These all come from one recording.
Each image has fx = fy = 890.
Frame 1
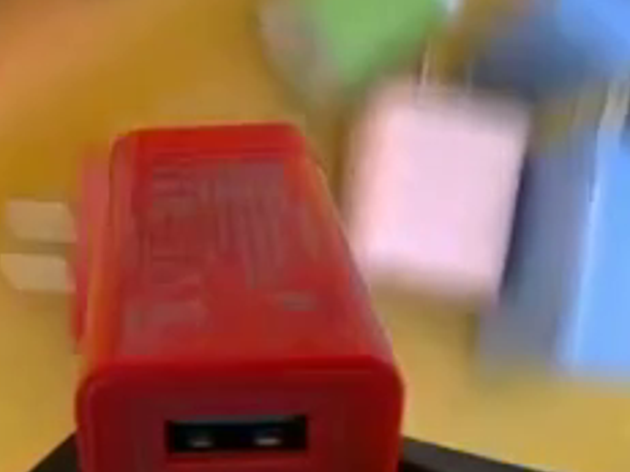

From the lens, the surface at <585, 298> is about 21 centimetres away.
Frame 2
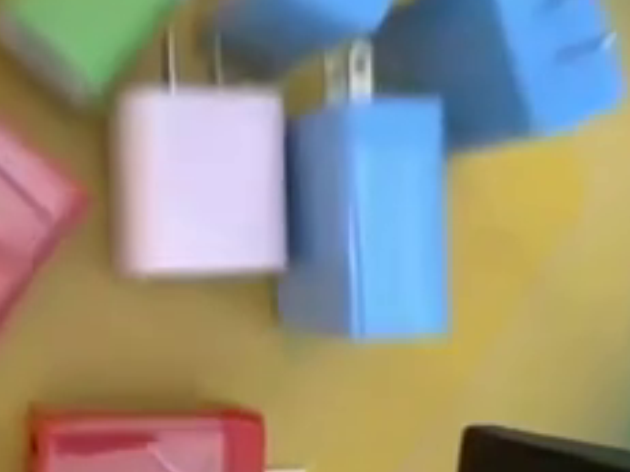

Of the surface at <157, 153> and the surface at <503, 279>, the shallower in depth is the surface at <157, 153>.
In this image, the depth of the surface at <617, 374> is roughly 30 centimetres.
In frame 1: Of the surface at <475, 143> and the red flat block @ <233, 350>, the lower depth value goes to the red flat block @ <233, 350>.
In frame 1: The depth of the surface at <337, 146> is 25 centimetres.
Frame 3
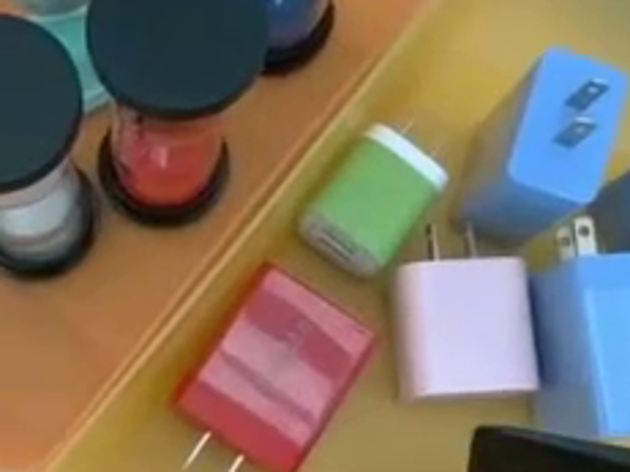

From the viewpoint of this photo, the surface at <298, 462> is 27 centimetres away.
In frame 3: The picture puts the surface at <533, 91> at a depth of 29 centimetres.
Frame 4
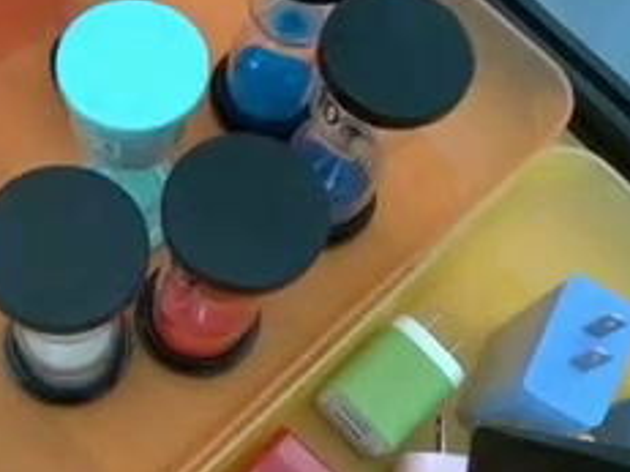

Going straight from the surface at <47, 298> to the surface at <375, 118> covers 11 centimetres.
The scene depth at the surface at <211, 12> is 39 centimetres.
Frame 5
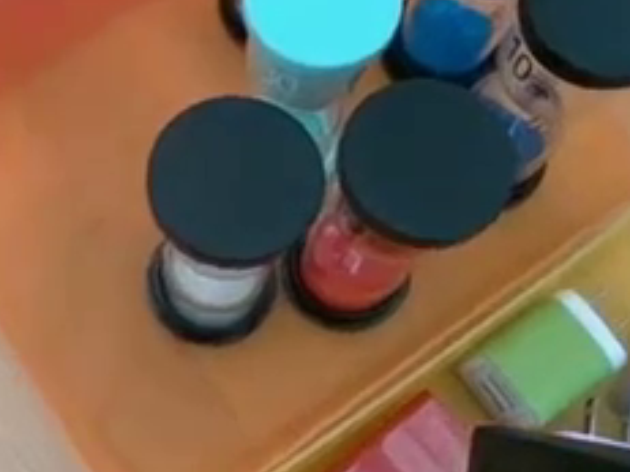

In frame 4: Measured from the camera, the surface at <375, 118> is 27 centimetres away.
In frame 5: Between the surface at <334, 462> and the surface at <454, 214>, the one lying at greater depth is the surface at <334, 462>.
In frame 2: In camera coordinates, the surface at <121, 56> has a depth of 20 centimetres.
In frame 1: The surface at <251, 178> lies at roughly 11 centimetres from the camera.
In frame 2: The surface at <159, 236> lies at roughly 21 centimetres from the camera.
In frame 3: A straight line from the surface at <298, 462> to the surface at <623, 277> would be 11 centimetres long.
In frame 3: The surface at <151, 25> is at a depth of 23 centimetres.
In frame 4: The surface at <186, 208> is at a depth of 24 centimetres.
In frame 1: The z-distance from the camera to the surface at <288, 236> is 9 centimetres.
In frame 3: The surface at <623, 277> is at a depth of 29 centimetres.
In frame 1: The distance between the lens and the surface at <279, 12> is 23 centimetres.
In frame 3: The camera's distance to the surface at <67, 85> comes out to 22 centimetres.
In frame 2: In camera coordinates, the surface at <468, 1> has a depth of 22 centimetres.
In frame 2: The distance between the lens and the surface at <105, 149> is 23 centimetres.
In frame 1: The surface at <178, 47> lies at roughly 24 centimetres from the camera.
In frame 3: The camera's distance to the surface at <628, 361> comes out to 28 centimetres.
